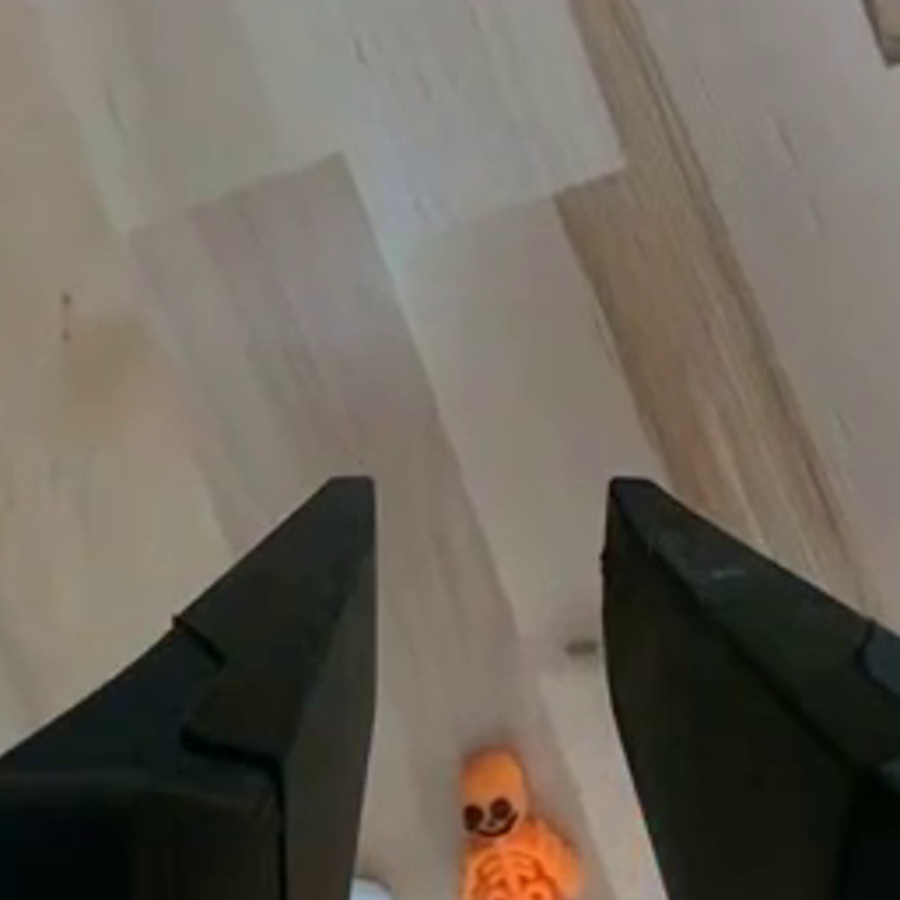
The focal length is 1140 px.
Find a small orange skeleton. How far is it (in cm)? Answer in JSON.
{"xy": [523, 866], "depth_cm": 18.6}
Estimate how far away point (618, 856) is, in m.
0.193
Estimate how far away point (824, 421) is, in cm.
18.5
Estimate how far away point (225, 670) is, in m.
0.068
